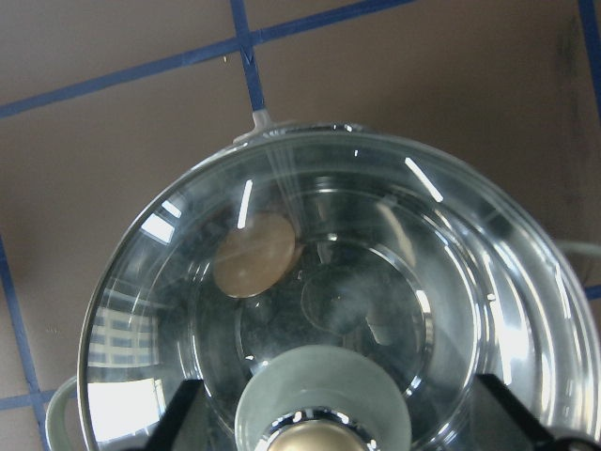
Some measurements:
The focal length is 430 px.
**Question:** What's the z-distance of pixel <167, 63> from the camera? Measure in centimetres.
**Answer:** 32.9 centimetres

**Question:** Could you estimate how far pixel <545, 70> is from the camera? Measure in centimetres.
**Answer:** 30.3 centimetres

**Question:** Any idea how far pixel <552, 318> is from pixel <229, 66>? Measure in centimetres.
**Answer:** 26.6 centimetres

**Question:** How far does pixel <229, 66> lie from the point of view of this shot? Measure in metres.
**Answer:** 0.325 metres

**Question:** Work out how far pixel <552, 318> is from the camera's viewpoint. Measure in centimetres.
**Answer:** 19.4 centimetres

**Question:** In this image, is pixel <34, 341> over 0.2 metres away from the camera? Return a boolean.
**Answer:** True

